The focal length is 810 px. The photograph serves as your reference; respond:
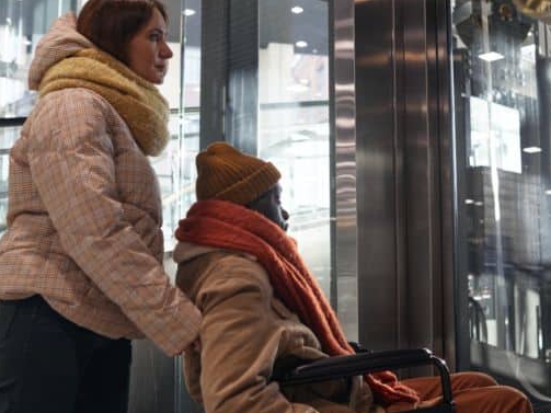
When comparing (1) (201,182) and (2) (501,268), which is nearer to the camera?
(1) (201,182)

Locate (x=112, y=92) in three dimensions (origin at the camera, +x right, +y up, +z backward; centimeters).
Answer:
(-36, 25, -181)

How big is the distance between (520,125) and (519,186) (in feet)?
0.72

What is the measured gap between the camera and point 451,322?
2960 millimetres

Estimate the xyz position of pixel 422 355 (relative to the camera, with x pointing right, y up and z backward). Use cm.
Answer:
(29, -29, -156)

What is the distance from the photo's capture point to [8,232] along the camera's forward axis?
1763 mm

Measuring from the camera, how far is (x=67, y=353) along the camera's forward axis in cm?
166

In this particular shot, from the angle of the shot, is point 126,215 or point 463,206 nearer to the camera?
point 126,215

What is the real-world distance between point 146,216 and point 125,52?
404 millimetres

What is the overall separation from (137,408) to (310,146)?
50.4 inches

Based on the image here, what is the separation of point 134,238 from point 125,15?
56 centimetres

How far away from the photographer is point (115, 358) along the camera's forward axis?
184 cm

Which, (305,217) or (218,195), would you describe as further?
(305,217)

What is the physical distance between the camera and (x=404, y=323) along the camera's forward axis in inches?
116

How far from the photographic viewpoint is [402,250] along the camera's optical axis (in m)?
3.00

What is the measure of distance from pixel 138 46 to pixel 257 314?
2.42ft

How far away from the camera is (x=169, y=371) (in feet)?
10.7

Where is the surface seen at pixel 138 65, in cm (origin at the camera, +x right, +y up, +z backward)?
(-32, 33, -193)

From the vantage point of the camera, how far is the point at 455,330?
295cm

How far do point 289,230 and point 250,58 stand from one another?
2.37 ft

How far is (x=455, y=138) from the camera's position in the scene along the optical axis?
3021 mm
